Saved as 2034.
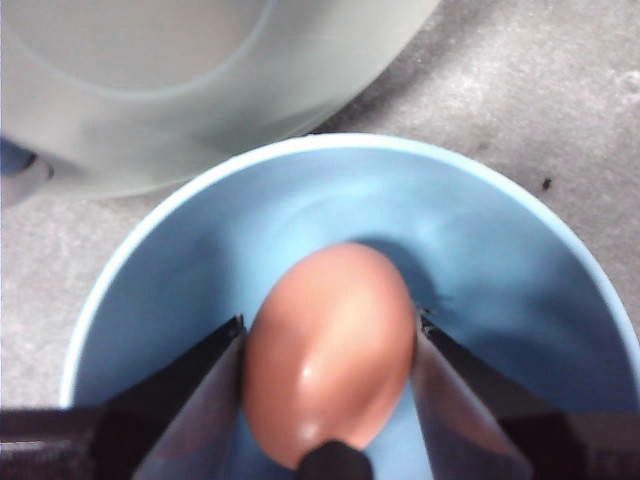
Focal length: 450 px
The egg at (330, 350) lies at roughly 10.3 centimeters from the camera.
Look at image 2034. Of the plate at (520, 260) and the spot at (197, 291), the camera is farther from the spot at (197, 291).
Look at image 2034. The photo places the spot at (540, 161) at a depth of 15.2 centimeters.
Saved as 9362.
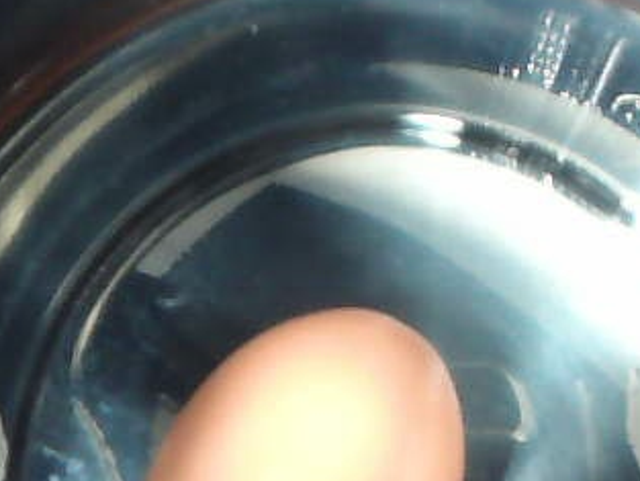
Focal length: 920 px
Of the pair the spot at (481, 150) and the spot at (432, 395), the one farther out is the spot at (481, 150).
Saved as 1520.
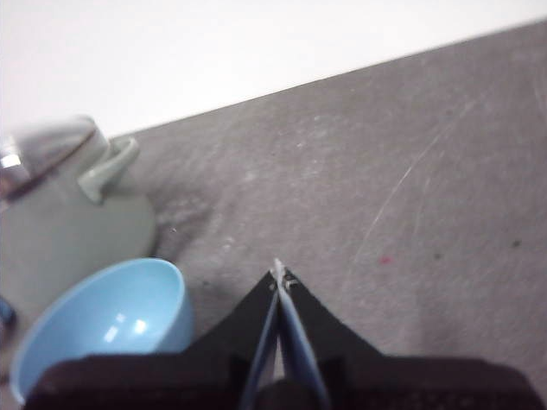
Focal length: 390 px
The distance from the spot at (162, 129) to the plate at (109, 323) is 57.3 centimeters.
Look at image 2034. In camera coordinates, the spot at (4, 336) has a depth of 16.0 centimeters.
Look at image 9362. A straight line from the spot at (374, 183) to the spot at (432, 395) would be 6.4 centimeters long.
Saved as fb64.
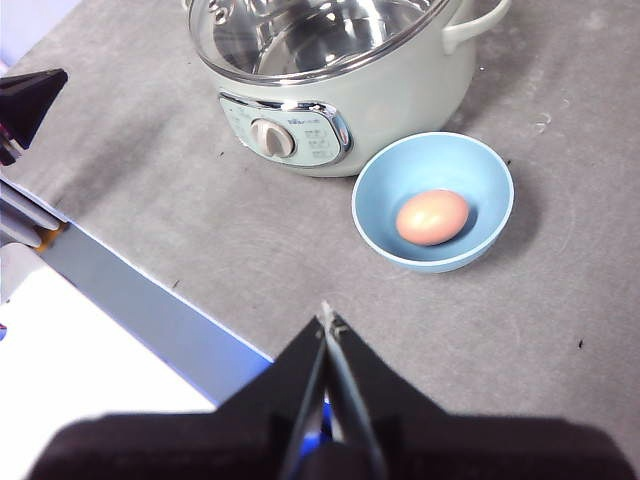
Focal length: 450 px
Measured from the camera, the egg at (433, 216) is 35.4 centimeters away.
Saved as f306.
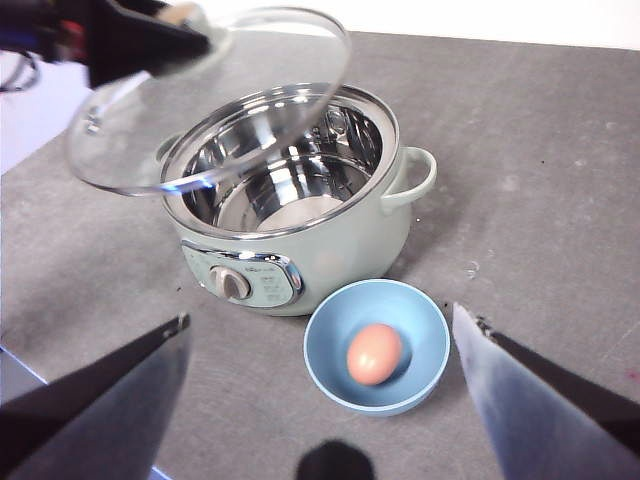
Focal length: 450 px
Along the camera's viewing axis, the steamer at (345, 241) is 38.2 centimeters out.
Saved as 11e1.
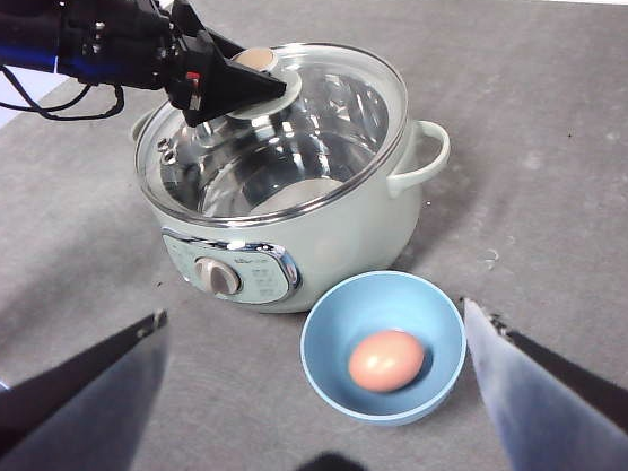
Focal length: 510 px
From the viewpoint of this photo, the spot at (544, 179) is 50.6 centimeters away.
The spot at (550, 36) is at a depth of 65.7 centimeters.
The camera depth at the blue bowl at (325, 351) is 40.0 centimeters.
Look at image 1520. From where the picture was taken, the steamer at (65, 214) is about 30.6 centimeters away.
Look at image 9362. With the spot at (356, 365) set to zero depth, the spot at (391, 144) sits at 5.6 centimeters.
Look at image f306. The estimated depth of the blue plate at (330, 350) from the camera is 40.3 centimeters.
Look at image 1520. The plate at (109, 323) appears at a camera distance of 31.2 centimeters.
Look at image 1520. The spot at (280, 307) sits 11.3 centimeters from the camera.
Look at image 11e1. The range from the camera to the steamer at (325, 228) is 37.3 centimeters.
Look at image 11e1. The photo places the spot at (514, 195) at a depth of 50.1 centimeters.
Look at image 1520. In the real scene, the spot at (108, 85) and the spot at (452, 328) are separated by 80.0 centimeters, point to point.
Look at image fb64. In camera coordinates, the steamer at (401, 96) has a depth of 34.7 centimeters.
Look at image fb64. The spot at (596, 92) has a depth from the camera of 41.0 centimeters.
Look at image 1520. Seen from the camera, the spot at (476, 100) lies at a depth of 46.7 centimeters.
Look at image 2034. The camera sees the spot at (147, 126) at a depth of 8.8 centimeters.
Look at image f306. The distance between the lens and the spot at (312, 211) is 53.1 centimeters.
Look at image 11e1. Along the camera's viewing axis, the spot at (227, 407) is 42.2 centimeters out.
